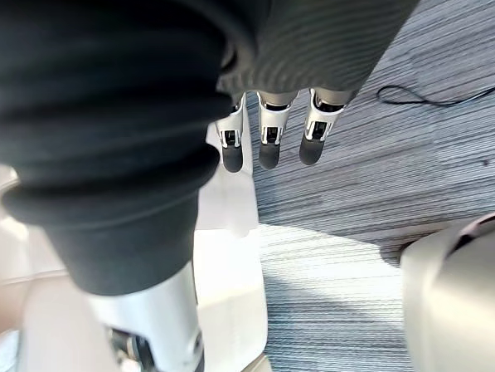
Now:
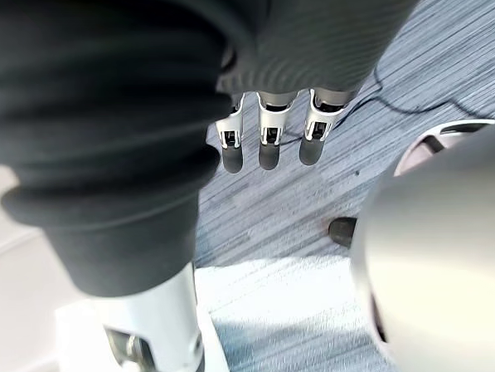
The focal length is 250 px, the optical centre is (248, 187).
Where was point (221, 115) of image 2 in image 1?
on the gripper
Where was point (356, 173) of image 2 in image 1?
[484, 162]
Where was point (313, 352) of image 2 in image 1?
[359, 335]
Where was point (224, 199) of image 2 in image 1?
hidden
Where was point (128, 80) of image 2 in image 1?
on the gripper
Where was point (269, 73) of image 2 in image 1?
on the gripper
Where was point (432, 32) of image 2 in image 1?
out of view
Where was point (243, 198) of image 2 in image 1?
[326, 158]
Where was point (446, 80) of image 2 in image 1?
out of view
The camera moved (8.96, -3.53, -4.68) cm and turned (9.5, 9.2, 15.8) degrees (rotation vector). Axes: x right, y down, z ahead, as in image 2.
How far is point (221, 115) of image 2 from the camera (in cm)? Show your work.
In image 1: it moves with the camera, so can't triangulate
Estimated depth ~ 6.3 cm
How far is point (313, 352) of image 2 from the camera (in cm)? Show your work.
In image 1: (359, 335)
Lens distortion: small
With the camera's turn undone = (359, 335) rotated by (-9.5, -9.2, -15.8) degrees = (365, 350)
Shift in x = 365 - 313 = 52 px
Pixels from centre = 365 - 248 = 117 px
Depth = (focal length * move right - pixels from centre * move ahead) / shift = (250 * 8.96 - 117 * (-4.68)) / 52 = (2240 - (-547.56)) / 52 = 2787.56 / 52 = 53.6 cm
